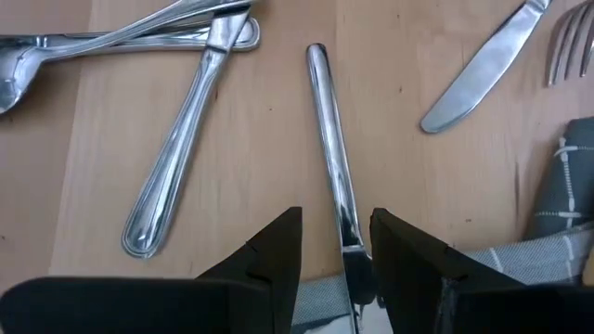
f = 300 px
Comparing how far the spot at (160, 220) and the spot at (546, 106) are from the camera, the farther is the spot at (546, 106).
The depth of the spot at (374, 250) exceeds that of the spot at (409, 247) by 1.0 in.
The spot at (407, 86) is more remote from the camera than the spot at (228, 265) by 4.1 in.
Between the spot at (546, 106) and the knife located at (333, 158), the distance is 5.0 in.
